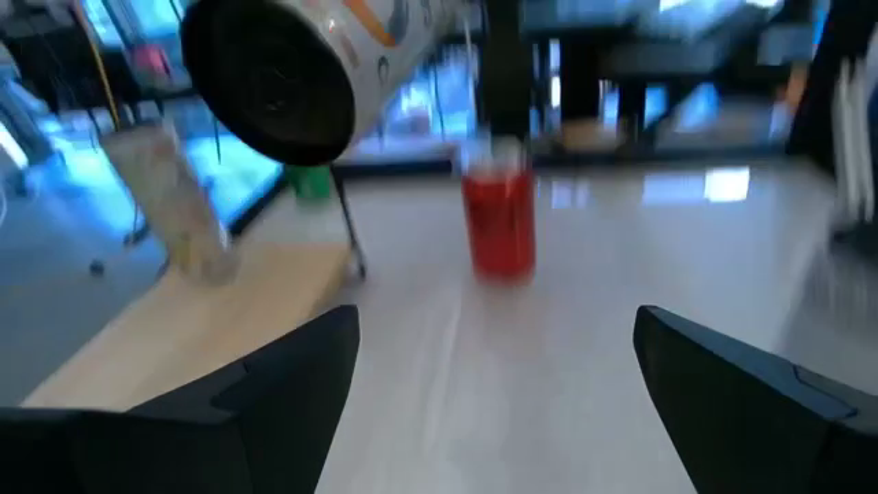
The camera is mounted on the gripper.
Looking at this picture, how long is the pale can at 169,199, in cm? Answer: 15.2
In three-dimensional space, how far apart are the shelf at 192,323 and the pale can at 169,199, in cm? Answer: 10.8
